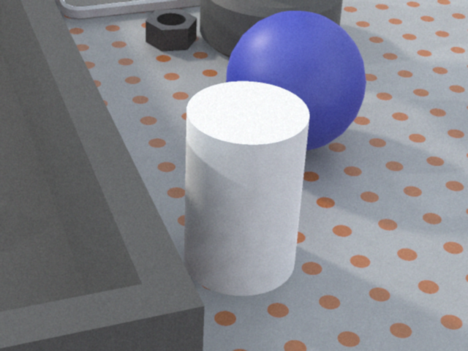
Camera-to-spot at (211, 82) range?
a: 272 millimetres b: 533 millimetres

b

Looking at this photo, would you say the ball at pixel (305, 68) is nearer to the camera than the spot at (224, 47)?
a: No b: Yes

b

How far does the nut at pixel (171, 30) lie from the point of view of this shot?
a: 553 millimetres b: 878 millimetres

a

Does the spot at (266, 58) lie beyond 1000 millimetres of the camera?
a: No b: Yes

a

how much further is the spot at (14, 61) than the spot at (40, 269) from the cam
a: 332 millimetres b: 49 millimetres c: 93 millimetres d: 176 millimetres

c

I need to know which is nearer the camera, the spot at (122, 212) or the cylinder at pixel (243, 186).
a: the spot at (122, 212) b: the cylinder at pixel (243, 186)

a

